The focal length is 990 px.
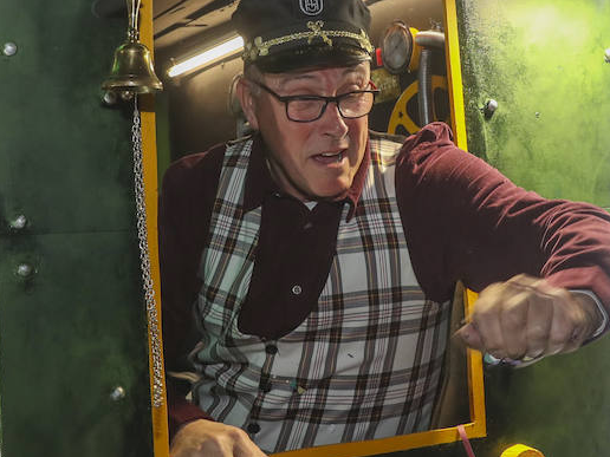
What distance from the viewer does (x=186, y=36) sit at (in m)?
2.77

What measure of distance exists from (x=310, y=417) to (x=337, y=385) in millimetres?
112

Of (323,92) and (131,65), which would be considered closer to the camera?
(131,65)

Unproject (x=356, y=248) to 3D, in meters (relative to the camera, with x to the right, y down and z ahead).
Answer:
(0.14, 0.05, 2.77)

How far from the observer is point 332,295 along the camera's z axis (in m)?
2.75

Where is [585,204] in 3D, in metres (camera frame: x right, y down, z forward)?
(0.74, -0.07, 2.67)

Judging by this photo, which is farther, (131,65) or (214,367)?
(214,367)

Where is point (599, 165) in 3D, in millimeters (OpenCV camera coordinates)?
(944, -206, 3219)

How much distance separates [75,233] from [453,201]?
3.48ft

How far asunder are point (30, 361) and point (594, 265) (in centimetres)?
139

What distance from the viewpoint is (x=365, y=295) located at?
9.14 feet

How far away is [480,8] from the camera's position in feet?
9.82

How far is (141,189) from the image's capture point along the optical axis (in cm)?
252

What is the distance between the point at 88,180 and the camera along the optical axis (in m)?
2.48

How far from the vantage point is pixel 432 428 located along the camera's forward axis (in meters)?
2.91

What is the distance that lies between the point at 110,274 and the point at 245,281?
15.2 inches

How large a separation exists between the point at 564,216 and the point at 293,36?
87 centimetres

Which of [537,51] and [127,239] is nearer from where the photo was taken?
[127,239]

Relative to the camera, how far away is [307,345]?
274 cm

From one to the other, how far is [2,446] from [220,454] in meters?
0.51

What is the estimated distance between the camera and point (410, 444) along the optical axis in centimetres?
281
